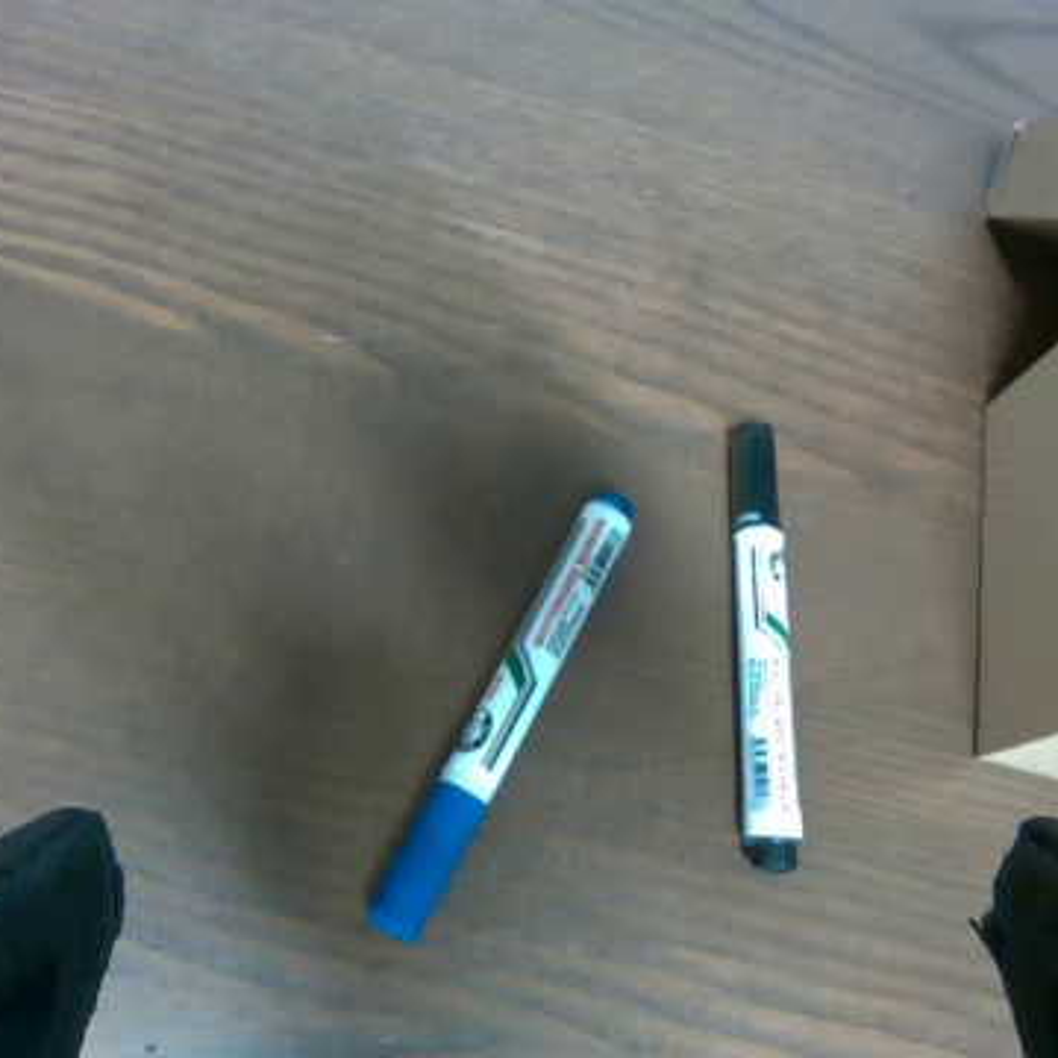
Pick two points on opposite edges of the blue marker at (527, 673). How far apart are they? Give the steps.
True span ≈ 13.8 cm
Endpoints: (389, 934), (622, 495)
Apparent span = sqrt((622 - 389)^2 + (934 - 495)^2) = 497 px
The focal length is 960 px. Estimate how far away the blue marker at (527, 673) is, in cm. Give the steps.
Depth = focal length * true span / apparent span = 960 * 13.8 / 497 = 26.7 cm
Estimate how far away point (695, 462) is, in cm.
32.0
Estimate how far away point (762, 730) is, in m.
0.271
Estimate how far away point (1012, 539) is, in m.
0.310
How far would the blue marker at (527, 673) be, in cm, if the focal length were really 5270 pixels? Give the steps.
Depth = focal length * true span / apparent span = 5270 * 13.8 / 497 = 146.3 cm
